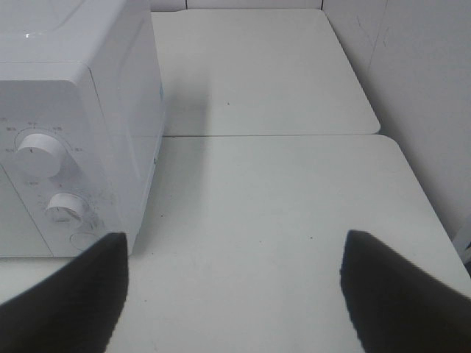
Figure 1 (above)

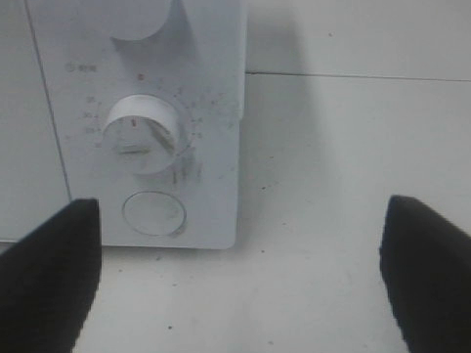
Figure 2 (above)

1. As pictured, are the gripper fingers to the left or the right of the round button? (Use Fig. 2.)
right
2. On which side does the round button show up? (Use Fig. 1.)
left
